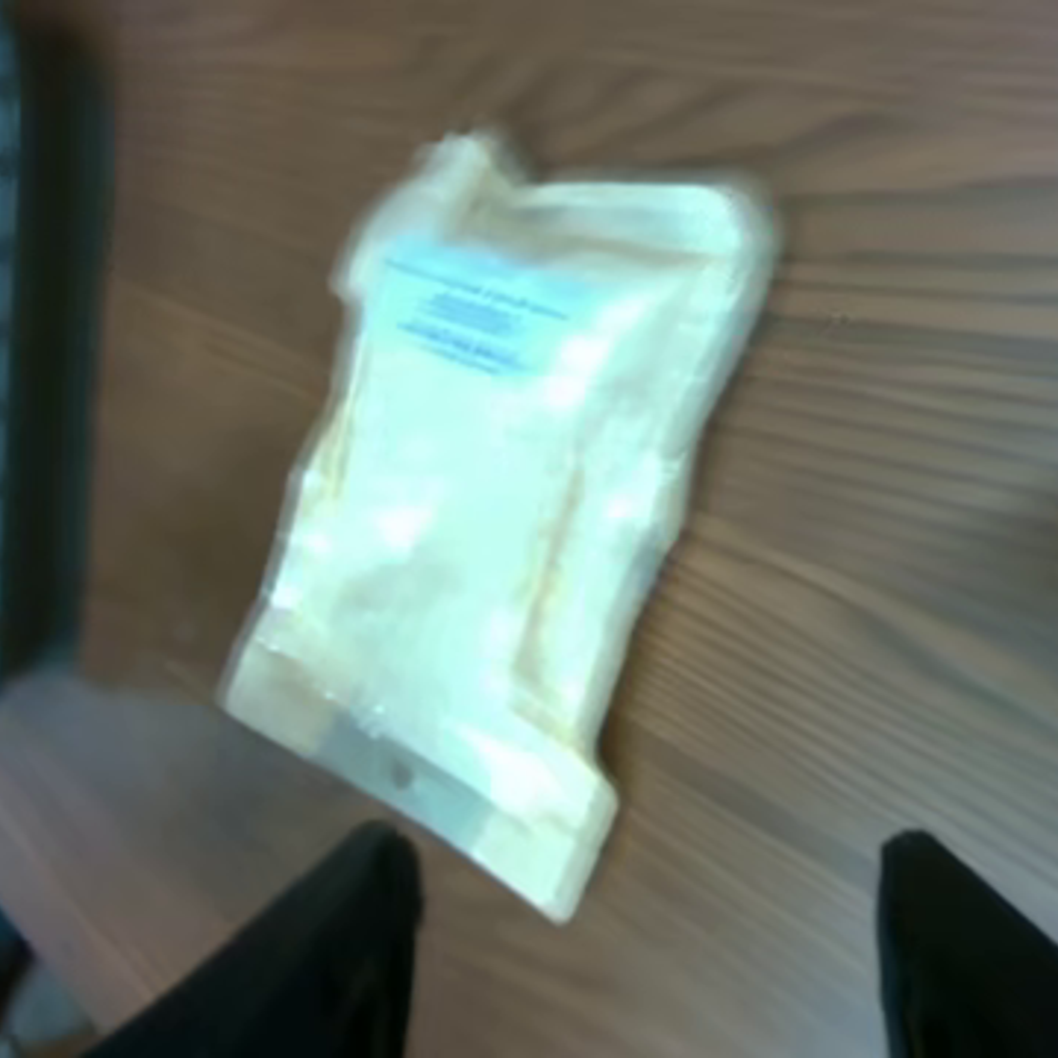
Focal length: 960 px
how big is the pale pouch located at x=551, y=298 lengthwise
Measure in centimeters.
22.0 centimeters or so.
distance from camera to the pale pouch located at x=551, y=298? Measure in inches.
That's 10.3 inches.
